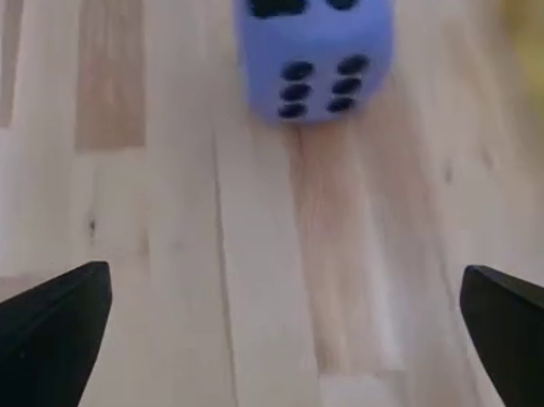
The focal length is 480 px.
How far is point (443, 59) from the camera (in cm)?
31.9
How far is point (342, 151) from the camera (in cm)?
29.8
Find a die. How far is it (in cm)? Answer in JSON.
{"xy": [310, 30], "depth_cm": 23.5}
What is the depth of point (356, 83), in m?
0.264
